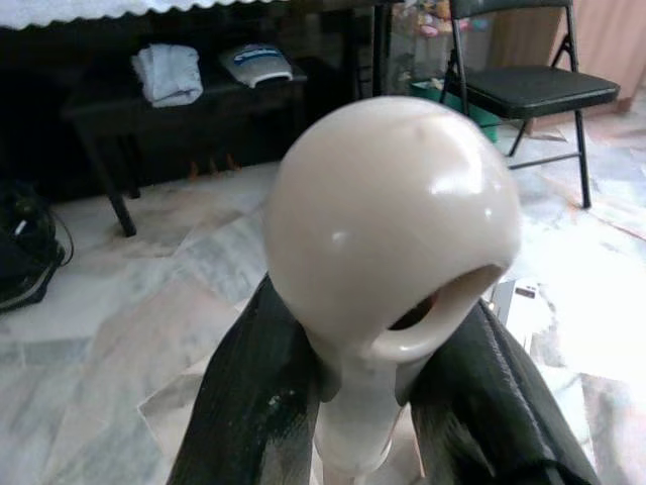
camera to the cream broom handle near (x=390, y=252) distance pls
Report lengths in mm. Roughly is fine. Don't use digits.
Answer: Fifty-six millimetres
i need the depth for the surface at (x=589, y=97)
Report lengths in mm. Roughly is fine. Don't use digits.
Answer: One thousand one hundred seven millimetres
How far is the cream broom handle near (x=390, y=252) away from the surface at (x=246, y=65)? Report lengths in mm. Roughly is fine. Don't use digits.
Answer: One thousand two hundred fifty-three millimetres
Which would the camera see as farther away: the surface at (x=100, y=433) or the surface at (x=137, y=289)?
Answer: The surface at (x=137, y=289)
